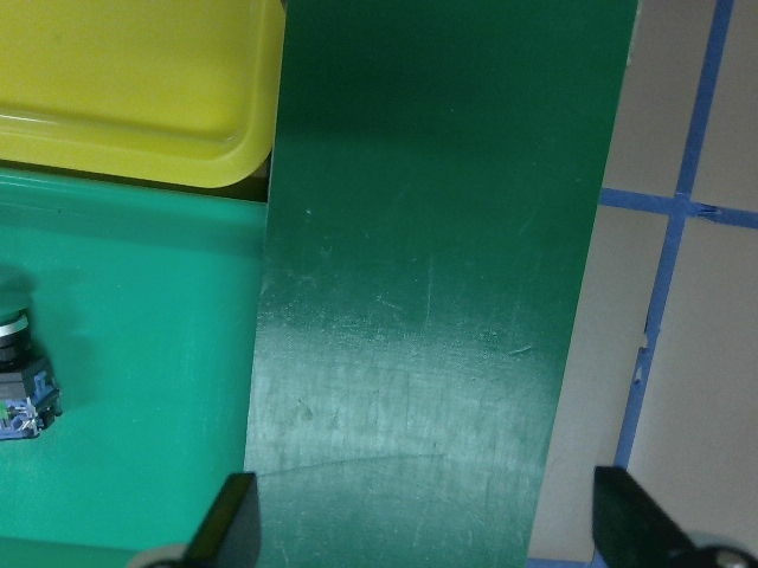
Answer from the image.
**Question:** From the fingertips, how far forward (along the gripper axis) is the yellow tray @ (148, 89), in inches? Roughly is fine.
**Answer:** 6 inches.

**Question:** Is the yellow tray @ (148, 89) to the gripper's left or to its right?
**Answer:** Left.

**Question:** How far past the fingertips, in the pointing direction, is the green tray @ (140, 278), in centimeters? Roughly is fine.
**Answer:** 16 centimeters.

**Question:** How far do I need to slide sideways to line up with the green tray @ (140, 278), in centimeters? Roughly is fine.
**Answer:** Left 15 centimeters.

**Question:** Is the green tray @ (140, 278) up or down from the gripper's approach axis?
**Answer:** Up.

